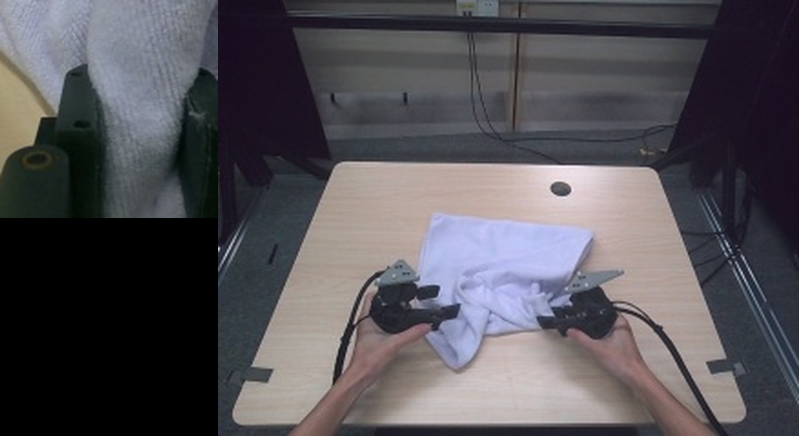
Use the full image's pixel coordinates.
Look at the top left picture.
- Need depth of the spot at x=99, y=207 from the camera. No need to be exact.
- 3 inches
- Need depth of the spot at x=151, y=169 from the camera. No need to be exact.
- 4 inches
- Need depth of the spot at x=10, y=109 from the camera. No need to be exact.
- 6 inches
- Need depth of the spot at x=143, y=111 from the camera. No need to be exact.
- 3 inches
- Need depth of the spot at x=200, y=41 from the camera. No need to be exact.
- 4 inches
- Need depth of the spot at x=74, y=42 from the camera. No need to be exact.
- 5 inches
